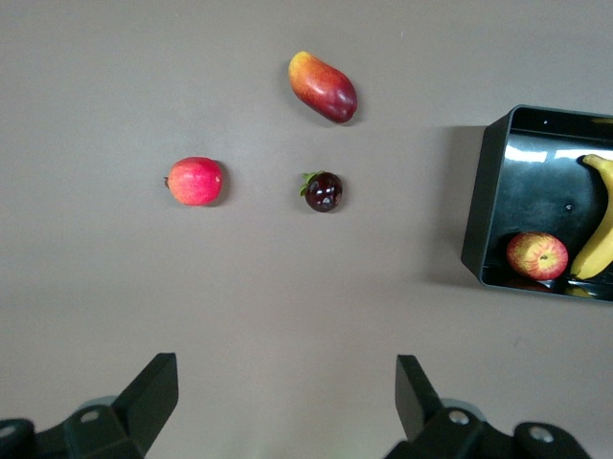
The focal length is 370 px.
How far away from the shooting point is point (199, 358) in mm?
649

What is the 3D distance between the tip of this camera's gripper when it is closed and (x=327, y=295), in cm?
46.0

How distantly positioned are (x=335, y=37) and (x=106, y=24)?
363mm

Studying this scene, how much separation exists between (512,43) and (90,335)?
0.84 meters

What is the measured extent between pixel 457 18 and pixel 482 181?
0.813 feet

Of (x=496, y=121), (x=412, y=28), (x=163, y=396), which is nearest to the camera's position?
(x=163, y=396)

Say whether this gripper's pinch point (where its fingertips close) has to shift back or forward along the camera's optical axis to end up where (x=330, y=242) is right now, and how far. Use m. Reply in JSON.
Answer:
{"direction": "forward", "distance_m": 0.444}

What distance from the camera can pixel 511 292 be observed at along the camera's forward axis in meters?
0.60

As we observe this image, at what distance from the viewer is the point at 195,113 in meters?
0.59

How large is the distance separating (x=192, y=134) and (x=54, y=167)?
245mm

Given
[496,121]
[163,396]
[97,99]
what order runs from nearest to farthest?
[163,396] < [496,121] < [97,99]

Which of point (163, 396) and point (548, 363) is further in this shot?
point (548, 363)

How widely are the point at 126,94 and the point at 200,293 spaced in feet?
1.14

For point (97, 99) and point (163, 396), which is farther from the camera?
point (97, 99)

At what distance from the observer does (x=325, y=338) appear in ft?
2.07

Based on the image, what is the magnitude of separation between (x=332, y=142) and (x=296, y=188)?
94 mm

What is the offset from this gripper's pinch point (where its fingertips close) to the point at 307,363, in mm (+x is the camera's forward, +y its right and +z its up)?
(475, 7, -163)

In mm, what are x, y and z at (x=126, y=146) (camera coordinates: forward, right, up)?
(607, -300, 143)

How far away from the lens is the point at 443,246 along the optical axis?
60.0 cm

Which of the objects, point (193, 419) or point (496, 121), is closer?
point (496, 121)

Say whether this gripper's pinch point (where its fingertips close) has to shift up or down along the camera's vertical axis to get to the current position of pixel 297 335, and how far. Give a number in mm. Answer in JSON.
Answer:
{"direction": "down", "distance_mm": 111}

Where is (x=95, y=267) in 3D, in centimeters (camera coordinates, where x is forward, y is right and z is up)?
(63.7, -37.0, -5.8)

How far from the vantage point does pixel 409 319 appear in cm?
61.8

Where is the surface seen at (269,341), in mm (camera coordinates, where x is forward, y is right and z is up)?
(638, -69, -186)

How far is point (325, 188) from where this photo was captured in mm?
545

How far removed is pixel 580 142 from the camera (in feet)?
1.85

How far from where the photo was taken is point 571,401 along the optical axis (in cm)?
62.1
